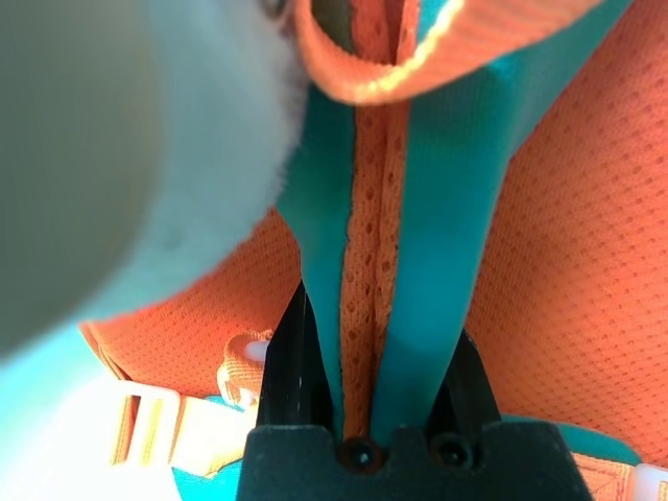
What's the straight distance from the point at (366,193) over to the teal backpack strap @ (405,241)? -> about 1 centimetre
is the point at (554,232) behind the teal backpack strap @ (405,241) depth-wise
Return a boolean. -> true
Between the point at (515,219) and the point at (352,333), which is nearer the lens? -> the point at (352,333)
